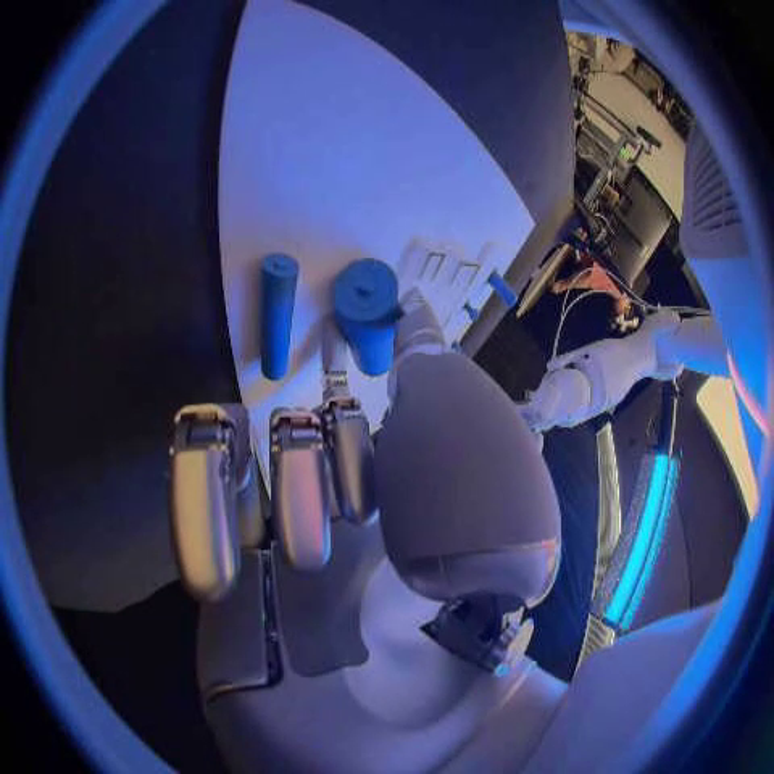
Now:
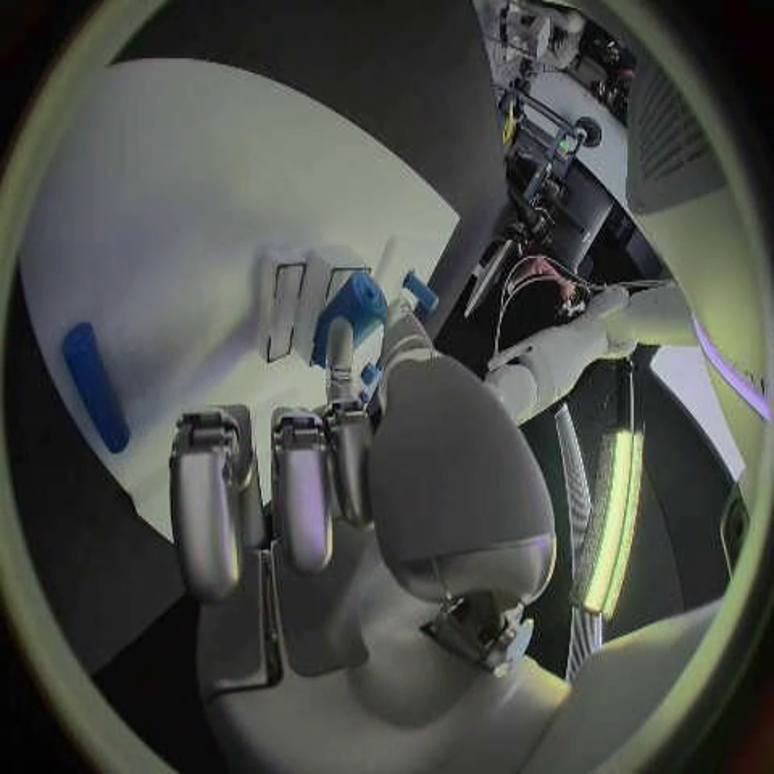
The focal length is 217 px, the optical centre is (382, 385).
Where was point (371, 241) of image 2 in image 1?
[477, 242]
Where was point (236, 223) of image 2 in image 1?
[409, 211]
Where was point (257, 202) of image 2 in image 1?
[425, 199]
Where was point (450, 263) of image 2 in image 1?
[520, 264]
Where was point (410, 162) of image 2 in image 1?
[512, 180]
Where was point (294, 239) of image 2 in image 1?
[436, 233]
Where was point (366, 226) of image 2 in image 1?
[477, 230]
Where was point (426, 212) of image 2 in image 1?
[514, 220]
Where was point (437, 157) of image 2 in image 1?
[529, 176]
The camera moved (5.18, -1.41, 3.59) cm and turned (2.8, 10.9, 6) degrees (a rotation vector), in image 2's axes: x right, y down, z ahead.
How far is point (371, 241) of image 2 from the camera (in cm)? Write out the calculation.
Match in image 1: (477, 242)
Lens distortion: too large to triangulate
Depth by eye ≈ 16.0 cm
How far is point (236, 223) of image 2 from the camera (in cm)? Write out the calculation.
Match in image 1: (409, 211)
Lens distortion: too large to triangulate
Depth by eye ≈ 7.3 cm
